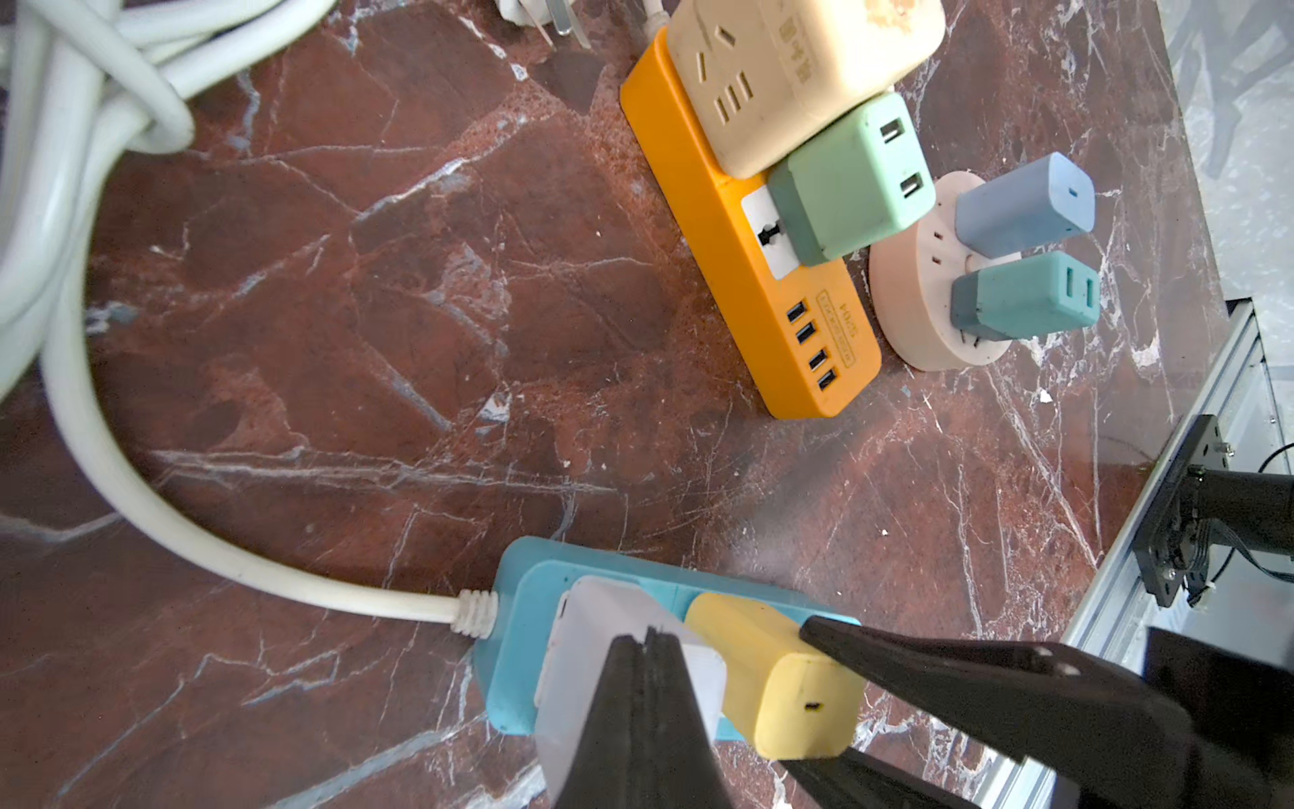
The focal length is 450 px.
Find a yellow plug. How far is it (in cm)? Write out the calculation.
Location: (792, 698)
Edge pixels: (731, 721), (799, 639)
Size in the image = √((799 − 731)² + (721 − 639)²) = 107 px
True size ≈ 2.9 cm
Depth = focal length × true size ÷ size in the image = 450 × 2.9 ÷ 107 = 12.2 cm
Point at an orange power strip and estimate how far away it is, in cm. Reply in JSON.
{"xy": [788, 307], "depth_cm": 18.9}
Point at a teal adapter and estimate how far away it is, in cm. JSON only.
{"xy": [851, 189], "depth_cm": 15.8}
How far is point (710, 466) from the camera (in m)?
0.206
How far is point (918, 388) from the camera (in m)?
0.272
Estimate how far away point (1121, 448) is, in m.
0.388
